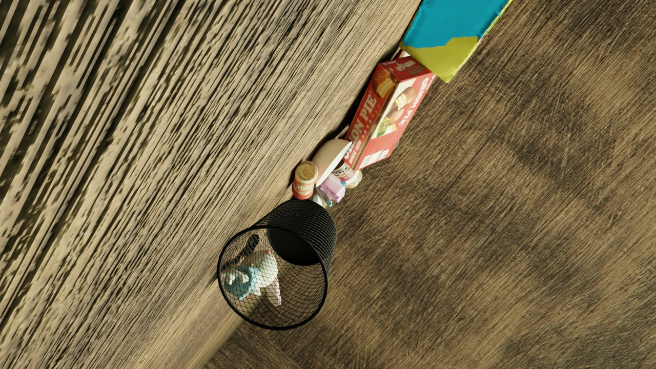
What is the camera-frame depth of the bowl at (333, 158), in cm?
91.1
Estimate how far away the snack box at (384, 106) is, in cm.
91.9
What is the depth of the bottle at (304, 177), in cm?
86.7
